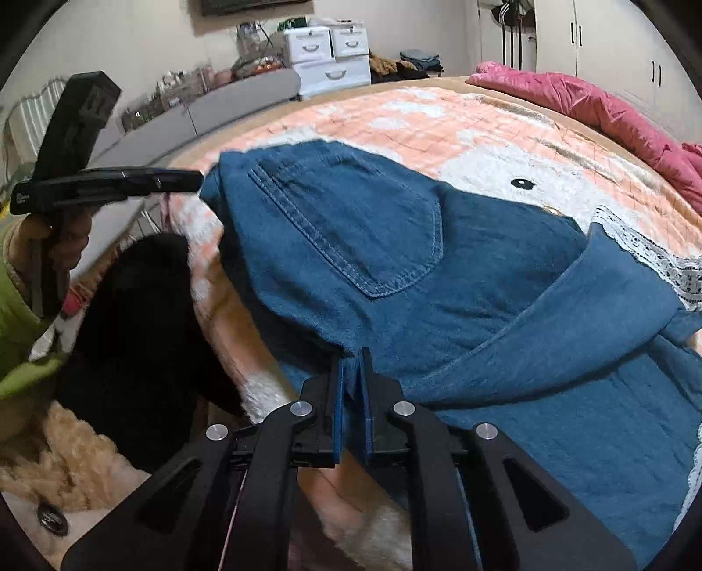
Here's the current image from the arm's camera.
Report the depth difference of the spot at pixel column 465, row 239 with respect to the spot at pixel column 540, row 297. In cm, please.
about 2.9 cm
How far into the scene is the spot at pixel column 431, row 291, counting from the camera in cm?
about 14.0 cm
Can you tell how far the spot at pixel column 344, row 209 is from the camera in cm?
about 15.0 cm
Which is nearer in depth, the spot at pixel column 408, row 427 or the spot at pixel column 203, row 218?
the spot at pixel column 408, row 427
